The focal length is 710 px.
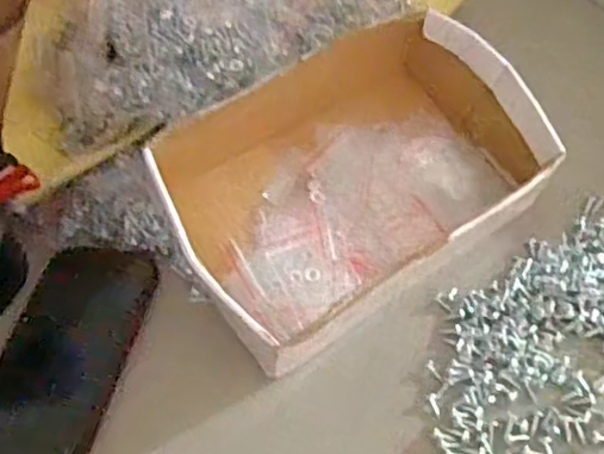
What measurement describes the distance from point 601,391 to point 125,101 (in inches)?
15.33

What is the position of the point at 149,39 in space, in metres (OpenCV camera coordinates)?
(-0.118, -0.145, 0.548)

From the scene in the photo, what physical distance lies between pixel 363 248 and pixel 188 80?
18.8 centimetres

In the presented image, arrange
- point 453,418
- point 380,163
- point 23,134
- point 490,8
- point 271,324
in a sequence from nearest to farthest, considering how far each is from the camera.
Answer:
point 453,418, point 271,324, point 380,163, point 23,134, point 490,8

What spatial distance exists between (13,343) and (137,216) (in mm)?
127

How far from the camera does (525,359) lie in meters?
0.436

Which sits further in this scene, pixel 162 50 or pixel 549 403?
pixel 162 50

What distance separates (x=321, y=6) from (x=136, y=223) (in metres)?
0.256

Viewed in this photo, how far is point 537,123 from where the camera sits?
1.563 ft

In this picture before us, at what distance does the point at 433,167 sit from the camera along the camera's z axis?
51.7cm

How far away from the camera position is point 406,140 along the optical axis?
0.535 metres

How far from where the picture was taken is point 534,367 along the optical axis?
1.416 ft

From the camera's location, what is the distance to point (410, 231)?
19.24 inches

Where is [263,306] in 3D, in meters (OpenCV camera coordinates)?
(-0.025, 0.052, 0.464)

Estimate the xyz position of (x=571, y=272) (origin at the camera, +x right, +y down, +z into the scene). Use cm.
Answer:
(17.6, 3.0, 46.1)

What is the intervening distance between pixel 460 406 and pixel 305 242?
0.151 m

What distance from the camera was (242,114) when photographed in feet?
1.604

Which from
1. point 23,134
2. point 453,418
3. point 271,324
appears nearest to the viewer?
point 453,418

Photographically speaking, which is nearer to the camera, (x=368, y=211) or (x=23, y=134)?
(x=368, y=211)

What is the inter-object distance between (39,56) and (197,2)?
132 mm

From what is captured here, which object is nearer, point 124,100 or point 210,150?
point 210,150

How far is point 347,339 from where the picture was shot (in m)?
0.461

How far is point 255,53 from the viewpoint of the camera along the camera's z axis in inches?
21.17
